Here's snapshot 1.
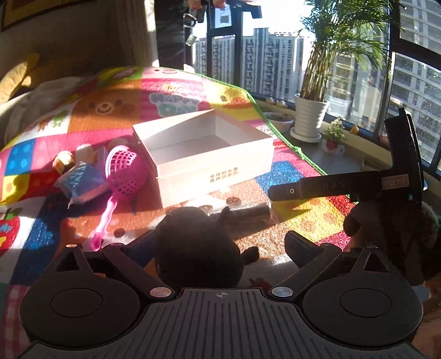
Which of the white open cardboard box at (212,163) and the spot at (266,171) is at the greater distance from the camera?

The spot at (266,171).

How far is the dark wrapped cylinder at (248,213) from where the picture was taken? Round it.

26 cm.

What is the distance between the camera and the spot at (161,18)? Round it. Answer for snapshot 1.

84 cm.

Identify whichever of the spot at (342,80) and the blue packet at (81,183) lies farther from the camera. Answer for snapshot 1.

The spot at (342,80).

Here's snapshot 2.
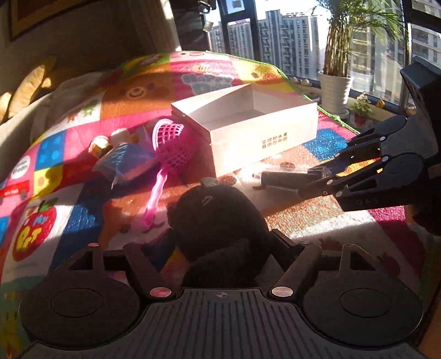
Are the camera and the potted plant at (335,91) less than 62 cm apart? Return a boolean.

False

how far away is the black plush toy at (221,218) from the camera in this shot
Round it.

13 cm.

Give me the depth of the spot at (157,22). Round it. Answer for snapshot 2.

70 cm.

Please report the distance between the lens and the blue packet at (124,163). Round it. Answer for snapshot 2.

27 cm.

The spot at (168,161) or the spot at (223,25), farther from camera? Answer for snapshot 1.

The spot at (223,25).

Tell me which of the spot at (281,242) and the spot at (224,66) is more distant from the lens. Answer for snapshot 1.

The spot at (224,66).

